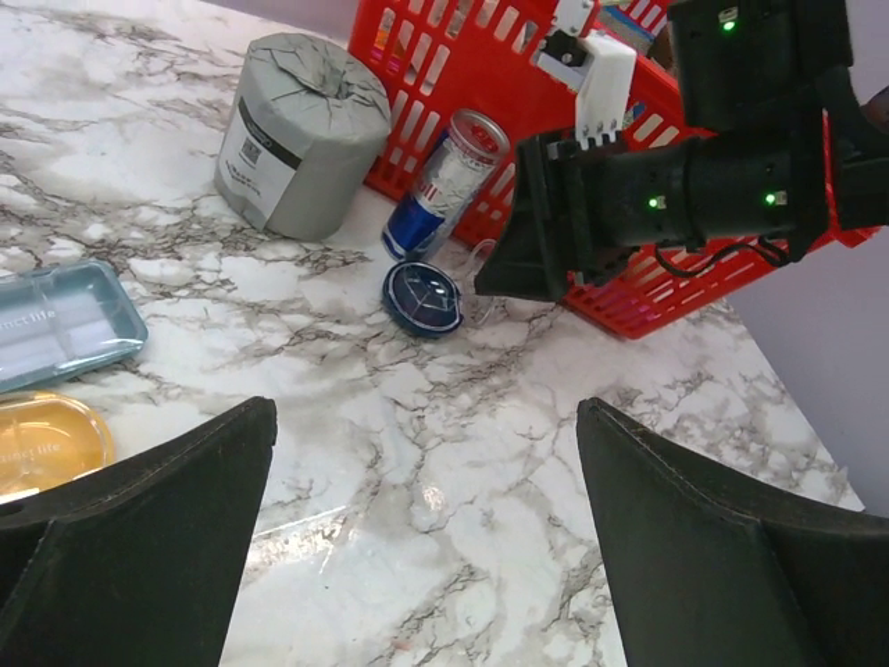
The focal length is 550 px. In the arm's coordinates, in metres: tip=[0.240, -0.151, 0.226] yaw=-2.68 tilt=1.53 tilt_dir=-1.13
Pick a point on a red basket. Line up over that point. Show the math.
Red basket: pixel (439, 59)
Going straight down, the gripper lands at: (252, 579)
Offset right in the picture ≈ 0.029 m
Offset up in the picture ≈ 0.333 m
Picture right, in the arm's axes = (cos(yaw), sin(yaw)) = (cos(-2.68), sin(-2.68)) = (-0.895, -0.445)
Picture up, in the arm's axes = (-sin(yaw), cos(yaw)) = (0.445, -0.895)
Move = offset right * picture right + offset up * picture up = 0.029 * (-0.895, -0.445) + 0.333 * (0.445, -0.895) = (0.122, -0.311) m
Target = tip + move = (0.240, -0.151) + (0.122, -0.311) = (0.362, -0.462) m
Distance to move = sqrt(0.122^2 + (-0.311)^2) = 0.334 m
Lined up before moving (within 0.02 m)? 0.334 >= 0.02, so no
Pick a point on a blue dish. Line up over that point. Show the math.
Blue dish: pixel (70, 318)
Going straight down, the gripper lands at: (252, 579)
Offset right in the picture ≈ -0.135 m
Offset up in the picture ≈ 0.125 m
Picture right, in the arm's axes = (cos(yaw), sin(yaw)) = (cos(-2.68), sin(-2.68)) = (-0.895, -0.445)
Picture up, in the arm's axes = (-sin(yaw), cos(yaw)) = (0.445, -0.895)
Move = offset right * picture right + offset up * picture up = -0.135 * (-0.895, -0.445) + 0.125 * (0.445, -0.895) = (0.176, -0.052) m
Target = tip + move = (0.240, -0.151) + (0.176, -0.052) = (0.416, -0.203) m
Distance to move = sqrt(0.176^2 + (-0.052)^2) = 0.184 m
Lined up before moving (within 0.02 m)? 0.184 >= 0.02, so no
